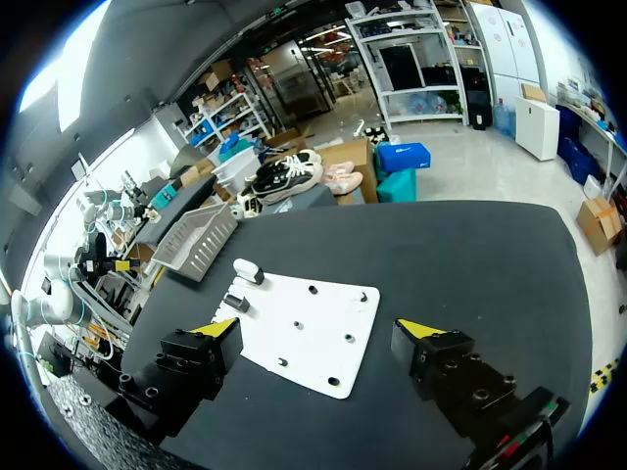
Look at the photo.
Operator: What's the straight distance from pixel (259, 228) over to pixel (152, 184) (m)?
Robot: The distance is about 4.52 meters.
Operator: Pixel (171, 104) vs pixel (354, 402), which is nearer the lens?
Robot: Pixel (354, 402) is nearer.
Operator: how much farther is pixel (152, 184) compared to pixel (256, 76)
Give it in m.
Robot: Approximately 0.83 meters.
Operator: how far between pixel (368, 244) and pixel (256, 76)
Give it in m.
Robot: Roughly 3.59 meters in a straight line.
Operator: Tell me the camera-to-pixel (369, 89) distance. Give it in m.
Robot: Looks like 4.19 meters.
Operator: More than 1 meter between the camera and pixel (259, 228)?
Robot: no
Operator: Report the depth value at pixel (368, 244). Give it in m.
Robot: It's about 0.35 meters away.
